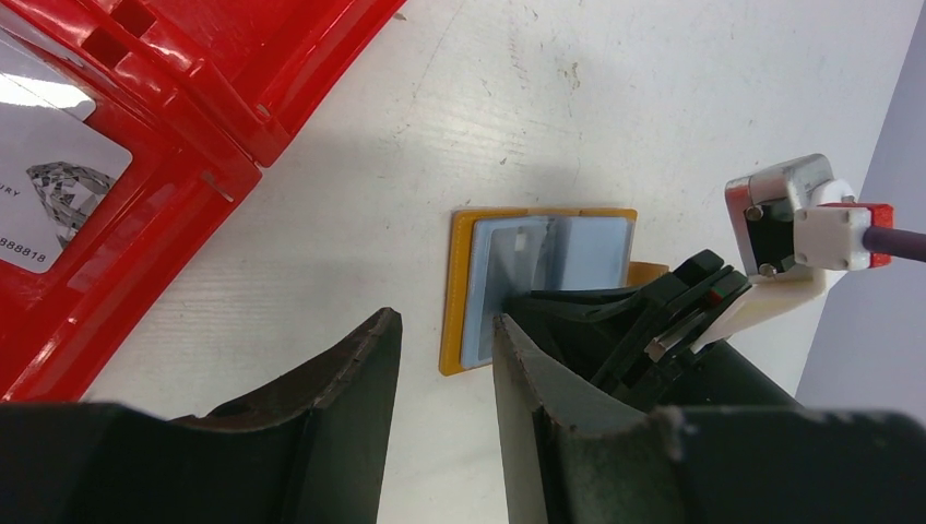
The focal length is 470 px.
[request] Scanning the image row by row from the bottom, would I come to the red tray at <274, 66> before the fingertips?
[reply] no
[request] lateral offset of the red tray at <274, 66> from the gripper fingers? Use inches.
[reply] left: 2.5 in
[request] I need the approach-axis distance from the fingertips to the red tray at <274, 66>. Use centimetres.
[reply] 8.2 cm
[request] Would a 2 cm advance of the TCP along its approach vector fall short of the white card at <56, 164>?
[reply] yes
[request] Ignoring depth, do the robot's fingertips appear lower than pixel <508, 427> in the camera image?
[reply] no
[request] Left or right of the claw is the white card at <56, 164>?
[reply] left
